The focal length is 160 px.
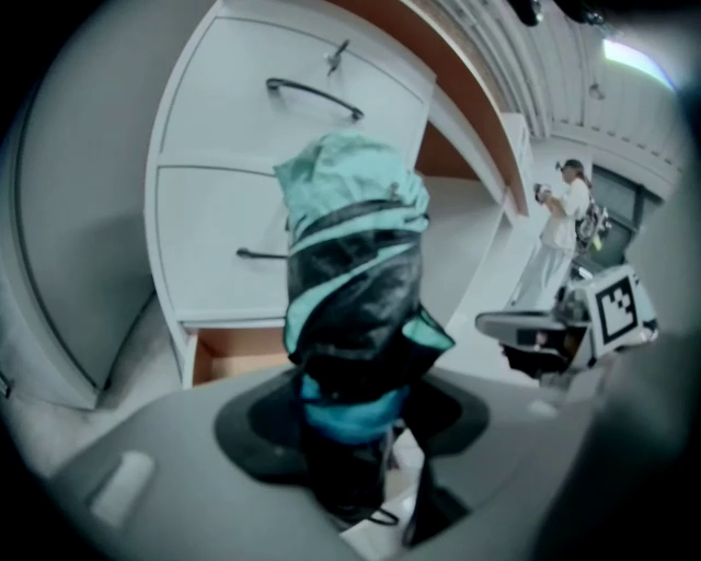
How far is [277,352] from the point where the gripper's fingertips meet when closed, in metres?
0.270

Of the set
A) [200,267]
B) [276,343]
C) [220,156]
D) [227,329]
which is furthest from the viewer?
[276,343]

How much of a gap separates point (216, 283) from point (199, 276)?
0.021 meters

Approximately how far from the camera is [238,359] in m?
0.270

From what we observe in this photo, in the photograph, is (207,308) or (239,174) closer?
(239,174)

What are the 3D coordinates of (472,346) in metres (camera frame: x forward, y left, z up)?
(0.747, -0.660, -0.364)

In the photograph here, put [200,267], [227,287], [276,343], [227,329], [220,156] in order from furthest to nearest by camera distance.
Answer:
[276,343], [227,329], [227,287], [200,267], [220,156]

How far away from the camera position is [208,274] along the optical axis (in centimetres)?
15.6

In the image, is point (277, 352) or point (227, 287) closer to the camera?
point (227, 287)

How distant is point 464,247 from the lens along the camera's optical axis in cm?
58.1

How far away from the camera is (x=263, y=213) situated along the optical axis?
6.23 inches

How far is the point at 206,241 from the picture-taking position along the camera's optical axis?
14.0 centimetres

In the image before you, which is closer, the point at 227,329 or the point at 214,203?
the point at 214,203

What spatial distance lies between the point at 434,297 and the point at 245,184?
764mm

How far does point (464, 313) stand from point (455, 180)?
0.685 meters

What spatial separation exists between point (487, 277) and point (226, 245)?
3.422 ft

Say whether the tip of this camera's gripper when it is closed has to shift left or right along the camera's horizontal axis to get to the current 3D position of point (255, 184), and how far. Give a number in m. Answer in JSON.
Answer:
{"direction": "left", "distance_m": 0.105}

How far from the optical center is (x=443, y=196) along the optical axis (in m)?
0.640

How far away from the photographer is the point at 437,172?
0.602 metres

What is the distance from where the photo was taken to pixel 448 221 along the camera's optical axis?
0.632 m

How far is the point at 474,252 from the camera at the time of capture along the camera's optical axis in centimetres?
54.9

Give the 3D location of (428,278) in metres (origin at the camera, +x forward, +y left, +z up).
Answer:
(0.723, -0.358, 0.006)

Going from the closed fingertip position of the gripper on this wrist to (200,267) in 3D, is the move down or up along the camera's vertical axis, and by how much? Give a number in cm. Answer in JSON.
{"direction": "up", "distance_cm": 6.7}

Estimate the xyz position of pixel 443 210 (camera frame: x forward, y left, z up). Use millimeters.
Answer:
(647, -406, 308)

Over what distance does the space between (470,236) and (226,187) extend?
0.738 meters

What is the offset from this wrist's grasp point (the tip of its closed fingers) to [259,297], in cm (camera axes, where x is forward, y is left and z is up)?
(9.1, 13.0, 3.0)

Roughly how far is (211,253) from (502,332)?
1.106ft
